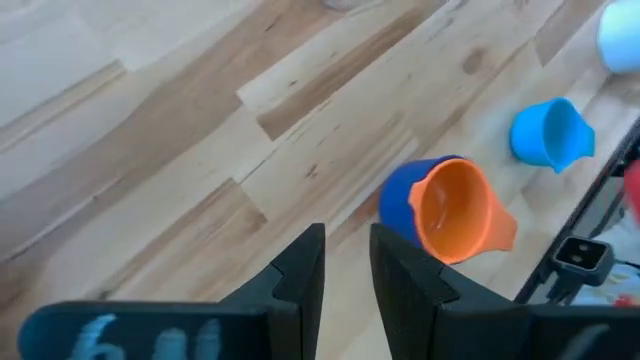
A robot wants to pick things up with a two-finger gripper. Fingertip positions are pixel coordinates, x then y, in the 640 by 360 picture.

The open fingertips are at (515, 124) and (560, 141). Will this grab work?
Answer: No

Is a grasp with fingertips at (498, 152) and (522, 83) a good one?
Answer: No

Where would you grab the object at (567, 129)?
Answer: [[532, 95], [545, 169]]

